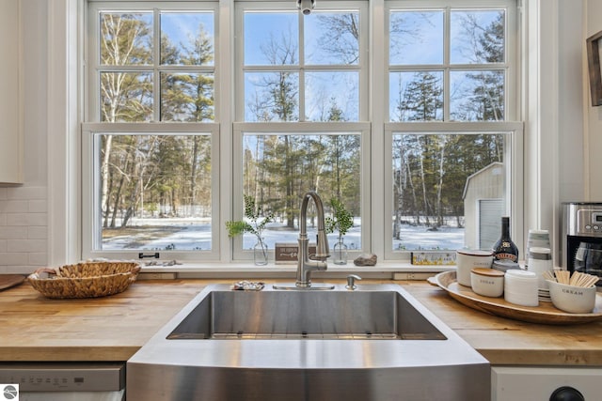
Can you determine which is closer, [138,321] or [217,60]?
[138,321]

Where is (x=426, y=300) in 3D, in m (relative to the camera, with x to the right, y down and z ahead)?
(0.52, 0.42, 1.31)

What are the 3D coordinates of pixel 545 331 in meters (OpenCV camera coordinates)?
(0.78, 0.42, 1.02)

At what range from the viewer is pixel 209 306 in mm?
1399

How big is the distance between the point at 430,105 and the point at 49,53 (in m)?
2.08

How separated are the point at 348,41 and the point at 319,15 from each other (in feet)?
0.76

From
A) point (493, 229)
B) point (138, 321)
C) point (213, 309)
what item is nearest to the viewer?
point (138, 321)

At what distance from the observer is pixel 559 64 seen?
1639mm

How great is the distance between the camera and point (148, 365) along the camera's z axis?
812 millimetres

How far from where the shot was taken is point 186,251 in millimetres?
1829

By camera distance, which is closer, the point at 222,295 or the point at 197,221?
the point at 222,295

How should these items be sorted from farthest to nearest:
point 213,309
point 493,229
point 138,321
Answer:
point 493,229 → point 213,309 → point 138,321

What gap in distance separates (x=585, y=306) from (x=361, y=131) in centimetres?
120

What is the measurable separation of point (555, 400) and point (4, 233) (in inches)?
94.7

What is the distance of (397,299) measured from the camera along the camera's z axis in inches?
55.3

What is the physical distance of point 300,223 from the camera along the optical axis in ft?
4.74

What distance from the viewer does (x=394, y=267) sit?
5.46 feet

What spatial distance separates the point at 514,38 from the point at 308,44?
3.84 feet

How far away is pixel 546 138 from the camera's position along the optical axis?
1.63 m

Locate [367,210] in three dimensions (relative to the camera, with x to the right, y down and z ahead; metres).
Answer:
(0.38, 0.06, 1.80)

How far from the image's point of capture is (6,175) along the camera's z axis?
5.12ft

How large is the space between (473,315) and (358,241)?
753 mm

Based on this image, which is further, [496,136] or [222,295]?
[496,136]
